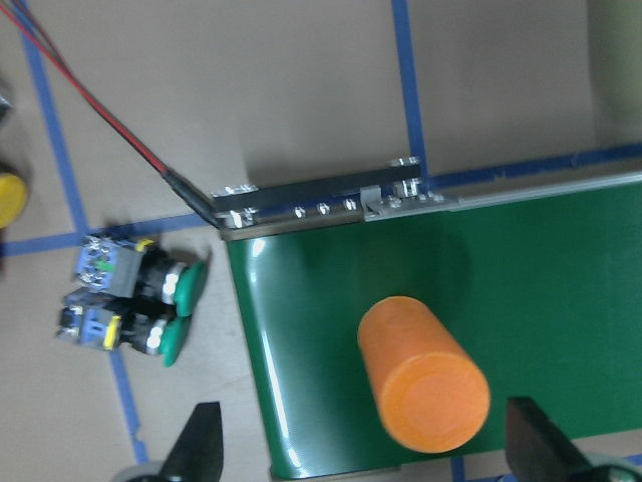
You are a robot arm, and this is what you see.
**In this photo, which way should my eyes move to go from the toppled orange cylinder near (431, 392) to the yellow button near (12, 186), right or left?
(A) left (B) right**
A

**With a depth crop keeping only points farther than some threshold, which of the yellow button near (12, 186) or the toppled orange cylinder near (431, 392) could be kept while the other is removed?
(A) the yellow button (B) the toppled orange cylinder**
A

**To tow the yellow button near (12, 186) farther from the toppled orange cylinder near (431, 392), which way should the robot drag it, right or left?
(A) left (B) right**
A

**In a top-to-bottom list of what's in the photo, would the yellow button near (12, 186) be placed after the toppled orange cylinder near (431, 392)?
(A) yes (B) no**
B

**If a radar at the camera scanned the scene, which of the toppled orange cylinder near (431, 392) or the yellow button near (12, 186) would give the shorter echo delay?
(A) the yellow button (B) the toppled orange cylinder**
B

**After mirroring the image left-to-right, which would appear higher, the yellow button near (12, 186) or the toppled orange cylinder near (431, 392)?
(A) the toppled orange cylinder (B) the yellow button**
B

